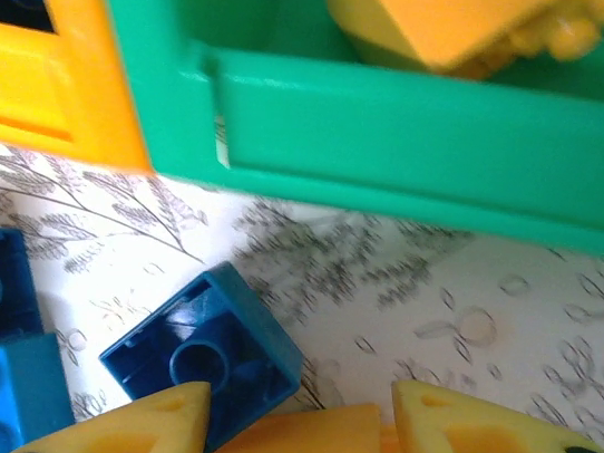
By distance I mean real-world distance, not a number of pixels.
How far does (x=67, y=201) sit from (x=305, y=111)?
3.44 inches

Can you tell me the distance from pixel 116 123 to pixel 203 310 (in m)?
0.046

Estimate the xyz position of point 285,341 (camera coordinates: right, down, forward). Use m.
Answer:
(-0.004, 0.028, 0.105)

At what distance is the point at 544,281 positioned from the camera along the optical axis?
0.107 m

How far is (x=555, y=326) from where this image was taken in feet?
0.347

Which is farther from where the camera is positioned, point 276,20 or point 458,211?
point 276,20

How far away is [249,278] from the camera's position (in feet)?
0.381

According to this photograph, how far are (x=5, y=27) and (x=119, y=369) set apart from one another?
72mm

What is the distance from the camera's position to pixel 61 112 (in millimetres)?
85

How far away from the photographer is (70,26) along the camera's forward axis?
69 millimetres

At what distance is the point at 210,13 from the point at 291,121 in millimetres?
22

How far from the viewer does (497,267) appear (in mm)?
108

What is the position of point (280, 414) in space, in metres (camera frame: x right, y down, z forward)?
(-0.006, 0.049, 0.112)

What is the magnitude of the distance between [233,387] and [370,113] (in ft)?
0.202

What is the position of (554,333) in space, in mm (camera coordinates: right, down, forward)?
(62, 26, 106)

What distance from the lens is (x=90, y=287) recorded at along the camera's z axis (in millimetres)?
122

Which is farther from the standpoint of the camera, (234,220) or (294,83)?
(234,220)

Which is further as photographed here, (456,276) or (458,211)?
(456,276)

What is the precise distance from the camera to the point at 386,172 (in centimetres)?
7.7

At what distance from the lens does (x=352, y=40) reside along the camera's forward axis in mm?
108

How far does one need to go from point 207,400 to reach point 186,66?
60 mm
